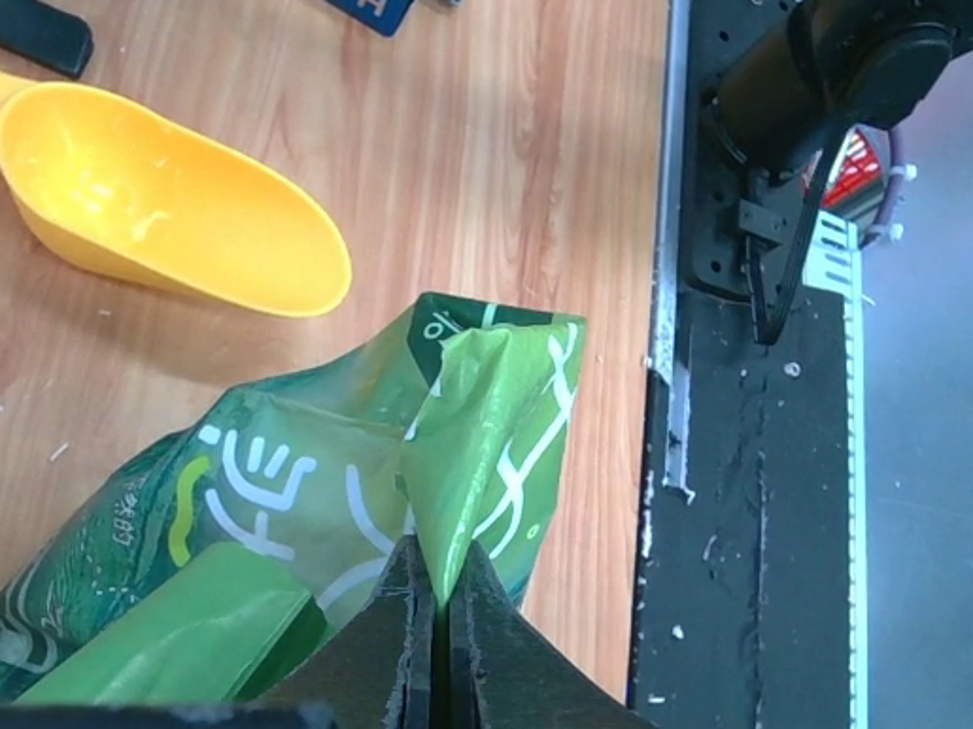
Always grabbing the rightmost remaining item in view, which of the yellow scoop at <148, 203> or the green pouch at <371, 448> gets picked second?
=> The yellow scoop
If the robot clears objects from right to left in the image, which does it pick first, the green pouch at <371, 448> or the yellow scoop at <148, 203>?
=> The green pouch
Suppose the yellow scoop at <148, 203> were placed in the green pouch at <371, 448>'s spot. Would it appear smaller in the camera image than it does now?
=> No
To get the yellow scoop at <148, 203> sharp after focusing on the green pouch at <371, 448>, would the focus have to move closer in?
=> No
